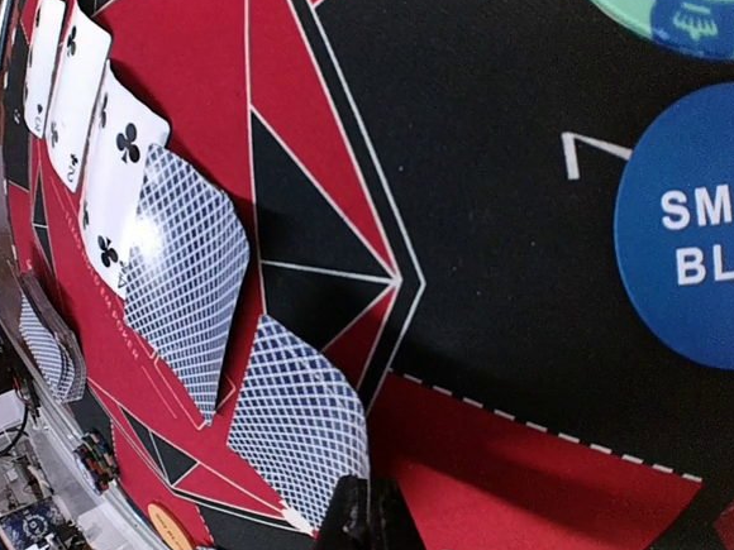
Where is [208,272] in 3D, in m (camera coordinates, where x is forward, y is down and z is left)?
(0.122, -0.001, 0.047)

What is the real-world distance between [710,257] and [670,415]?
0.107 feet

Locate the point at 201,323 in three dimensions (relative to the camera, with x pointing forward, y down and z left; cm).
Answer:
(12.9, 1.5, 5.2)

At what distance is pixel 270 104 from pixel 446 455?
3.81 inches

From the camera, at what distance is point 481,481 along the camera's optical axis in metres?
0.094

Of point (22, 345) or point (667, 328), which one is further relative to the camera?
point (22, 345)

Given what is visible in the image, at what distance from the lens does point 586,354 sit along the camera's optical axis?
0.243 ft

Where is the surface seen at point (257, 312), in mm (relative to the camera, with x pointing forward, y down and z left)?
(121, 11, 31)

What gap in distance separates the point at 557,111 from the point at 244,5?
84 millimetres

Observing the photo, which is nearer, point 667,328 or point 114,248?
point 667,328

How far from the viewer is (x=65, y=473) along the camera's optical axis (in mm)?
456

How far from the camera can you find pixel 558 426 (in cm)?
8.0

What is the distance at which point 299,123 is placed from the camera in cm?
9.6

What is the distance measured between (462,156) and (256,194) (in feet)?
0.186

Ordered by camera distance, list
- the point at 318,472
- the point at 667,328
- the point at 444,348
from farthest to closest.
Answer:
the point at 318,472 → the point at 444,348 → the point at 667,328

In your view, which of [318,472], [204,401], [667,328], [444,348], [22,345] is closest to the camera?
[667,328]

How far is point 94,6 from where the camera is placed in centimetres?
13.8

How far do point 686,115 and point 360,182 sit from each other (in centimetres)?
6.6

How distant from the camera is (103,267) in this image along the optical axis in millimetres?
163

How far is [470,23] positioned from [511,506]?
0.107 metres

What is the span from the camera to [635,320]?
2.65 inches

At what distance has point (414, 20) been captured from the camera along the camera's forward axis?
0.075 m

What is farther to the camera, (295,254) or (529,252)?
(295,254)
